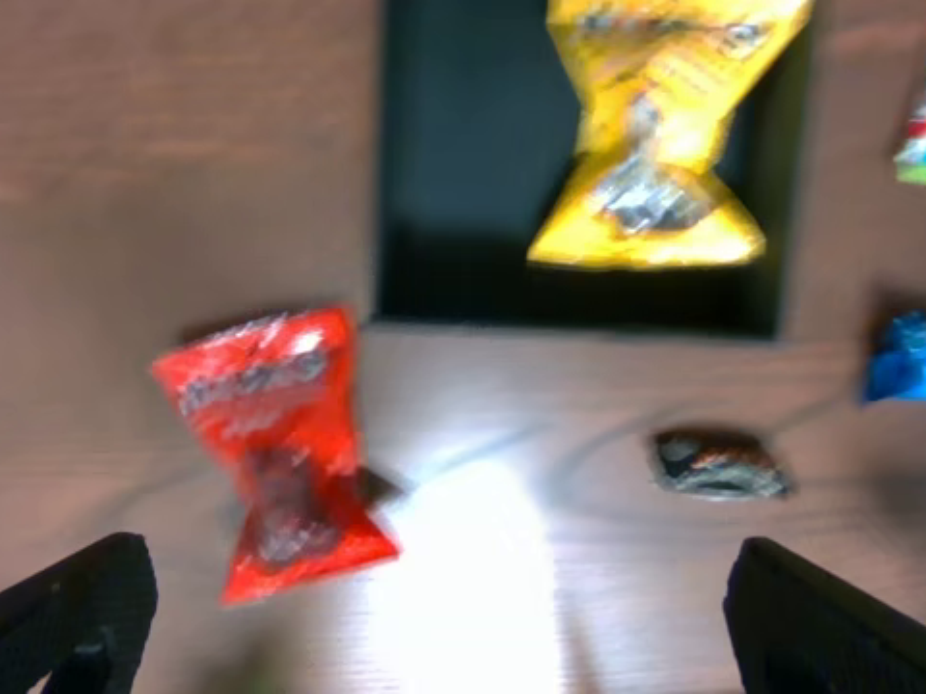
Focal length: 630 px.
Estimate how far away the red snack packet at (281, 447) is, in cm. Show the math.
True span ~ 15.0 cm
Opposite edges: (244, 324), (320, 577)
Span in pixels = sqrt((320 - 244)**2 + (577 - 324)**2) = 264 px
Depth = focal length * true span / span in pixels = 630 * 15.0 / 264 = 35.8 cm
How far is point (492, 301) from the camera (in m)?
0.37
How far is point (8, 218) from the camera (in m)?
0.38
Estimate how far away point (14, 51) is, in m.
0.36
